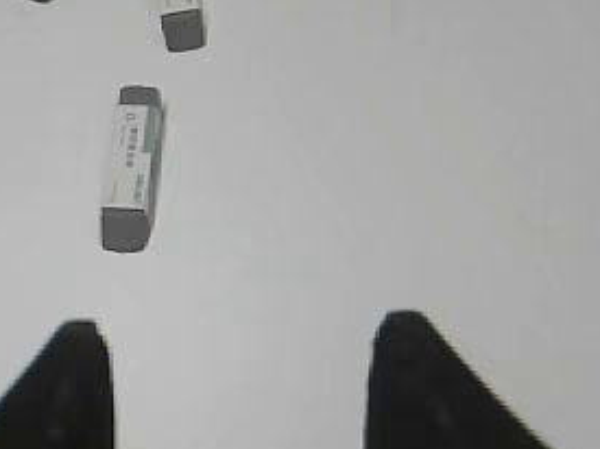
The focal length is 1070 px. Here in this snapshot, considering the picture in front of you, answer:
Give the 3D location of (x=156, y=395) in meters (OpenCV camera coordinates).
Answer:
(-0.045, 0.053, 0.334)

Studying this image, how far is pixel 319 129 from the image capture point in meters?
0.38

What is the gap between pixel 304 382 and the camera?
33.6 cm

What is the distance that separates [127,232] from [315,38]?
10.6cm

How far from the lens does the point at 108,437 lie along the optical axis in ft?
0.37

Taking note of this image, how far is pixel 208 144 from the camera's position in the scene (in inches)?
14.88

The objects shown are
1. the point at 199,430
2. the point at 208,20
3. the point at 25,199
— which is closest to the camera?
the point at 199,430

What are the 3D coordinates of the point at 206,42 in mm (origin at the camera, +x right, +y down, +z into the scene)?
(-35, -69, 400)

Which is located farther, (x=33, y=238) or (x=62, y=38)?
(x=62, y=38)

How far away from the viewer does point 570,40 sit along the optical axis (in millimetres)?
399

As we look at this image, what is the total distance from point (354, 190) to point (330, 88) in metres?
0.04

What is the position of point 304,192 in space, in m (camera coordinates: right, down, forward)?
(0.001, -0.011, 0.368)

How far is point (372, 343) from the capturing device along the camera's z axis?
0.34 m

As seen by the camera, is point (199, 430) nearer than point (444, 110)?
Yes

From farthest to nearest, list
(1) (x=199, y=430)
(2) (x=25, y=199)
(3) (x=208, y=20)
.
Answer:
(3) (x=208, y=20), (2) (x=25, y=199), (1) (x=199, y=430)

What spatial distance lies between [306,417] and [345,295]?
0.04 meters

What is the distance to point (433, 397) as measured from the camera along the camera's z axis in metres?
0.10

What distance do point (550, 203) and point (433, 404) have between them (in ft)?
0.92

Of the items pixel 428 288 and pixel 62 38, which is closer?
pixel 428 288

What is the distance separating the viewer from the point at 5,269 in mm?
355

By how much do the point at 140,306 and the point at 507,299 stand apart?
0.389 feet

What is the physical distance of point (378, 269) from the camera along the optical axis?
1.163 feet

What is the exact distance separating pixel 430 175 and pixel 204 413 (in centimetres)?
11.3
